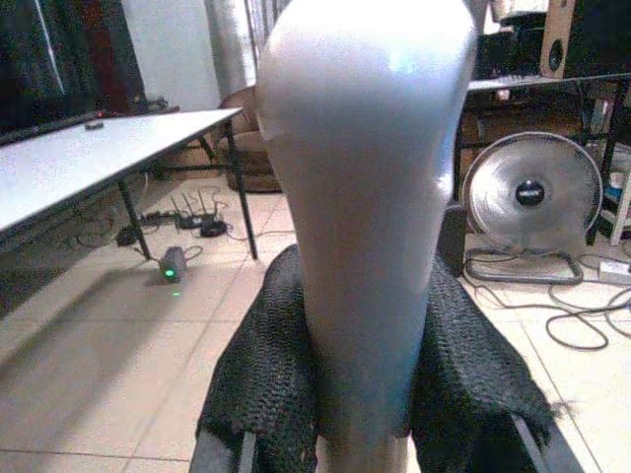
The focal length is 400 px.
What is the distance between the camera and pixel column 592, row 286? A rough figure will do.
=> 1.3 meters
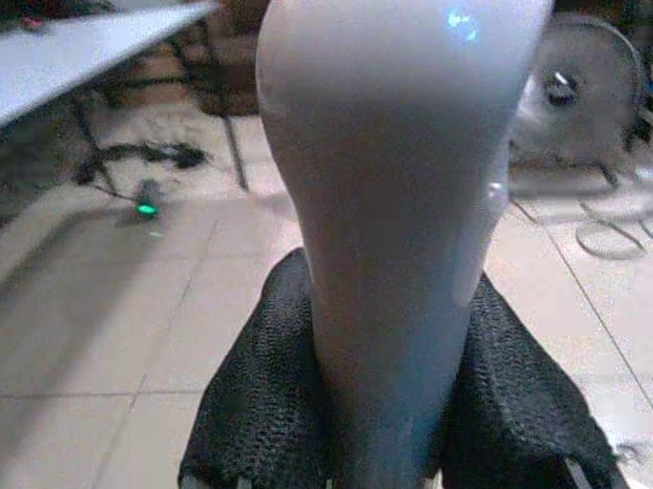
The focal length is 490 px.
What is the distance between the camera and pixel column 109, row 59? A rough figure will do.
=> 0.9 meters
